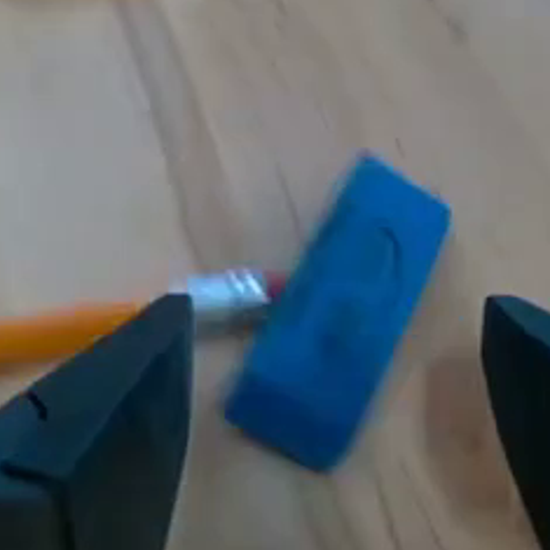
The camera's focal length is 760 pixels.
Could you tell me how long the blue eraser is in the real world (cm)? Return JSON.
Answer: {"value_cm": 4.9}
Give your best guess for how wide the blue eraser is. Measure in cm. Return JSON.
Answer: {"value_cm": 2.0}
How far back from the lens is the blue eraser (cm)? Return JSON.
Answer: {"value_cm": 12.2}
